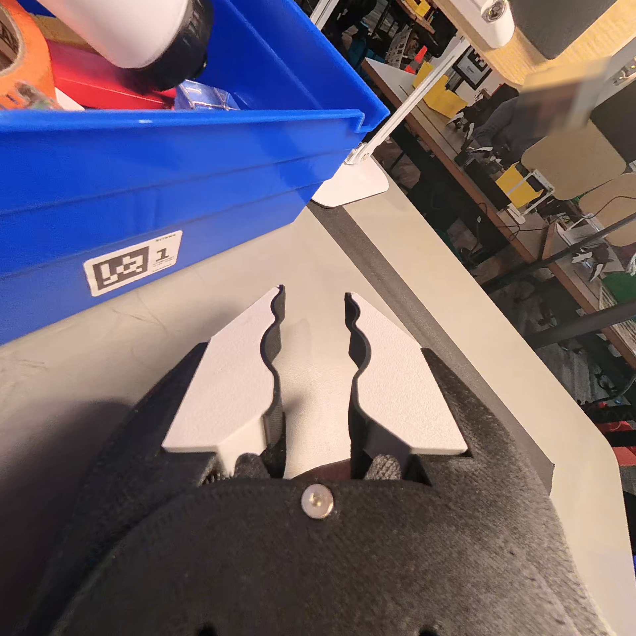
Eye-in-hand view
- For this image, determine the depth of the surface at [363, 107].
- ~16.0 cm
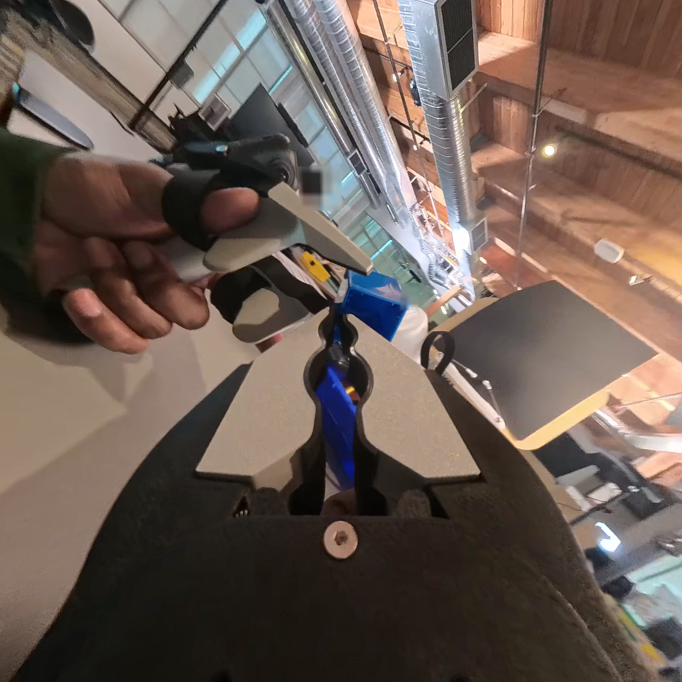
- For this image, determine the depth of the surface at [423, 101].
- ~287.6 cm
